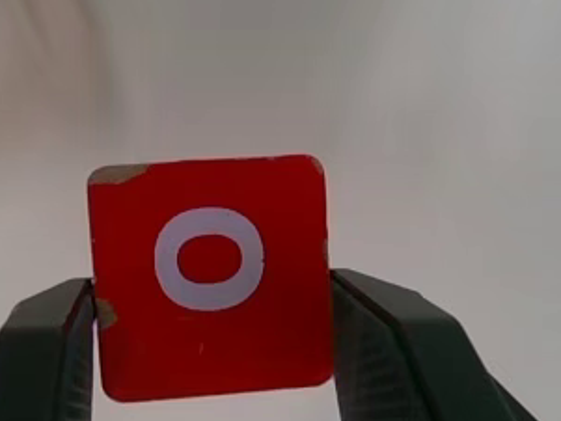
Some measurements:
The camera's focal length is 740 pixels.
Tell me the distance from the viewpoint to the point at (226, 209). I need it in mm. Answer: 97 mm
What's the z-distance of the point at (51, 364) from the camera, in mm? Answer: 69 mm
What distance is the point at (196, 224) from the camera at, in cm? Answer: 10 cm
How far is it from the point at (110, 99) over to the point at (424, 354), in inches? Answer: 4 in
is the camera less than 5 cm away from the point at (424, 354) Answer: no
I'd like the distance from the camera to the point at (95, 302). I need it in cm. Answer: 9 cm
